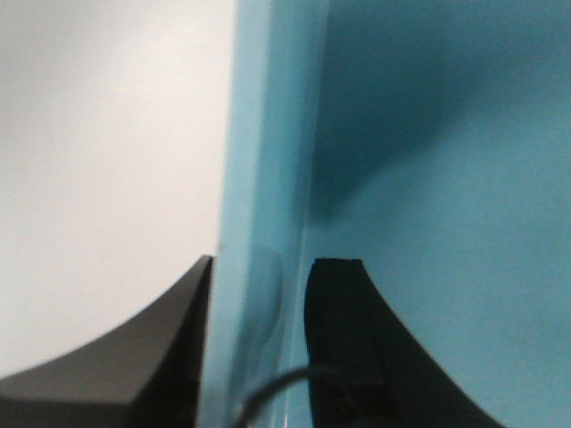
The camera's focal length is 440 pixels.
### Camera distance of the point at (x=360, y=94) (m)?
~0.169m.

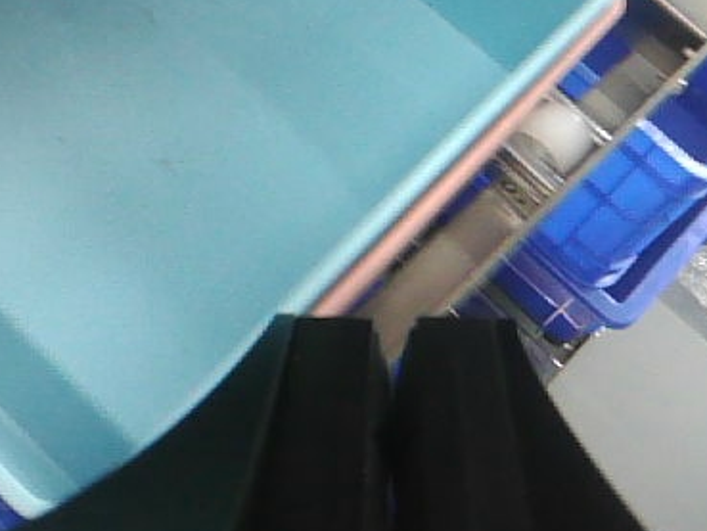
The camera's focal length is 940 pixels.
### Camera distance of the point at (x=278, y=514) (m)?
~0.084m.

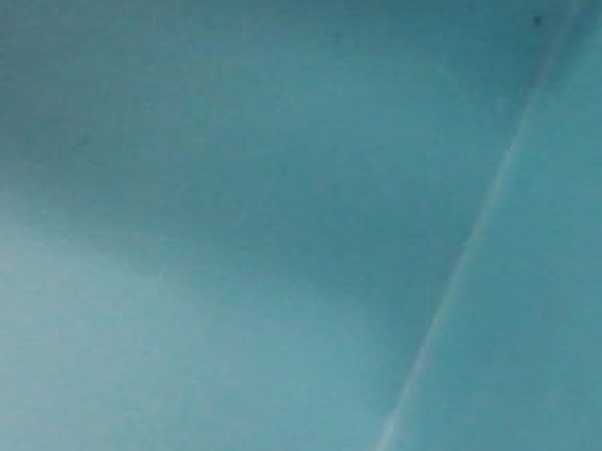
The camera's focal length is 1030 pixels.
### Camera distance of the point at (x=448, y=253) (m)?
~0.161m.

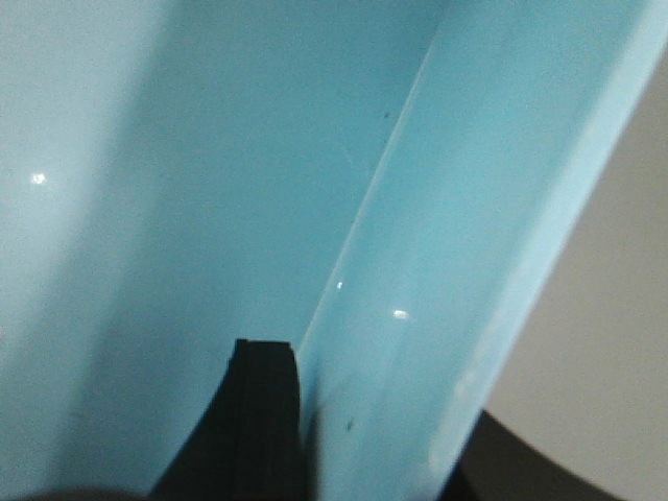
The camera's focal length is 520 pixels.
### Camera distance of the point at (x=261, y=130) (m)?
~0.173m.

